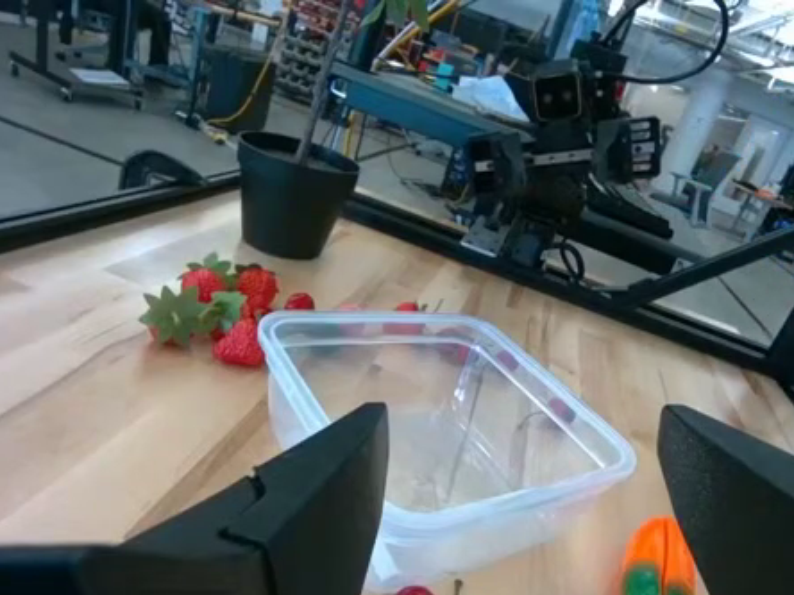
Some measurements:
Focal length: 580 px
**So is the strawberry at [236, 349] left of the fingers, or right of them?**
Left.

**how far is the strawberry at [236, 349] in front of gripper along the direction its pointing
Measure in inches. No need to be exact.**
About 10in.

